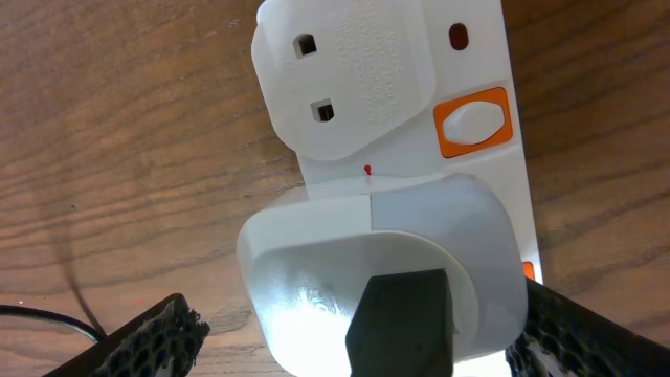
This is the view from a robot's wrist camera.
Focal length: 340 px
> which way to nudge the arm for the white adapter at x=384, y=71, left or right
right
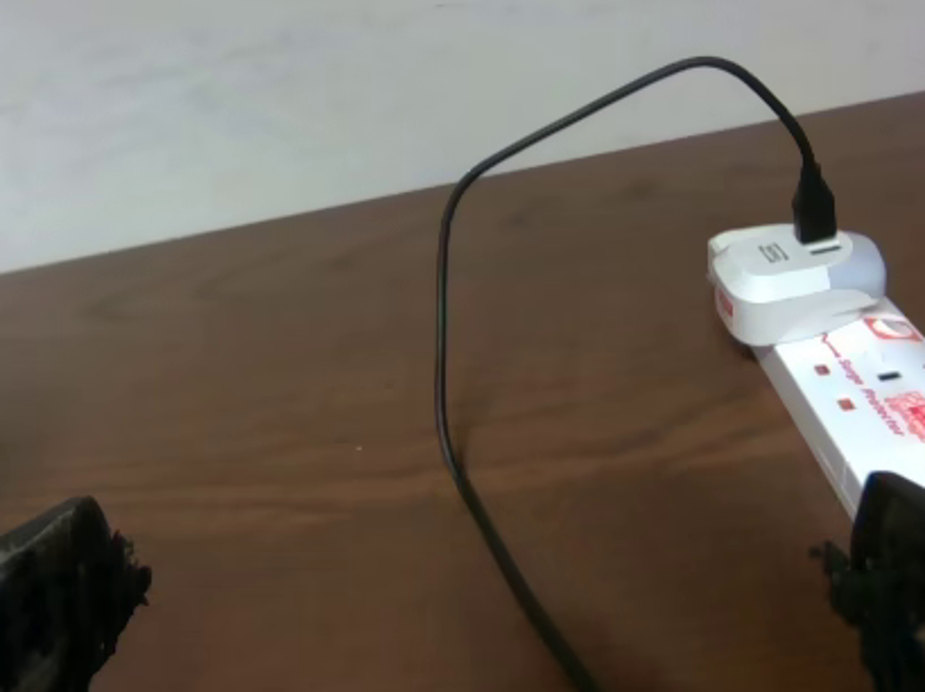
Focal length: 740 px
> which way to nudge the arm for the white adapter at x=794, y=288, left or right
right
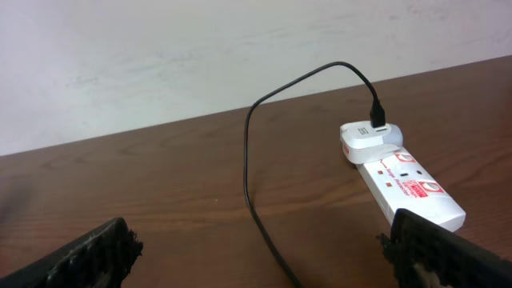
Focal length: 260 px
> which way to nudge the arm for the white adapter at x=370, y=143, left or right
right
